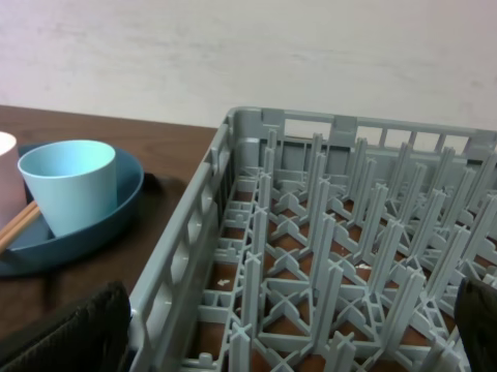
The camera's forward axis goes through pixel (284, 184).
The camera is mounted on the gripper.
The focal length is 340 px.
<question>From the gripper's fingertips, what is the position of the blue cup, in mm? Axes: x right, y down, z forward.</question>
<answer>[-172, -41, 180]</answer>
